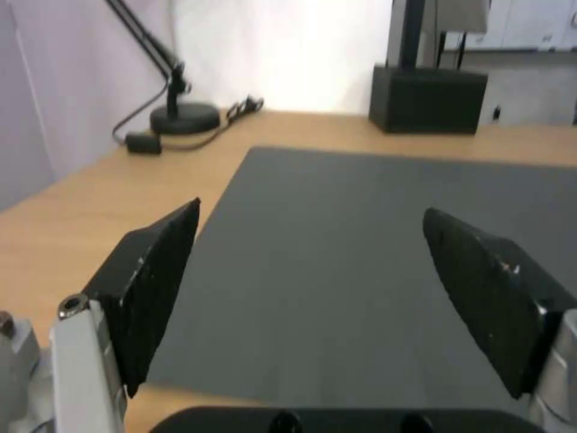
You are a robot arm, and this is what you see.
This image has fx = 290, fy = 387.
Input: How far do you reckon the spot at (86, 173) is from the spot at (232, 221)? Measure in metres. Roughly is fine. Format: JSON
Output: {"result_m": 0.27}
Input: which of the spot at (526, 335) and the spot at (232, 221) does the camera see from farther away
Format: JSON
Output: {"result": "spot at (232, 221)"}
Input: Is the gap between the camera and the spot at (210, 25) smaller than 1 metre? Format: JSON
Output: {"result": true}
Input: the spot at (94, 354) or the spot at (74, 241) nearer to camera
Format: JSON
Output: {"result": "spot at (94, 354)"}
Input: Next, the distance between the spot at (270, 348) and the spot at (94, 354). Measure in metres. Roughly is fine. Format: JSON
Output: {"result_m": 0.16}
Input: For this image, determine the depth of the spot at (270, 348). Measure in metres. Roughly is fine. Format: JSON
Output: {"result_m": 0.21}
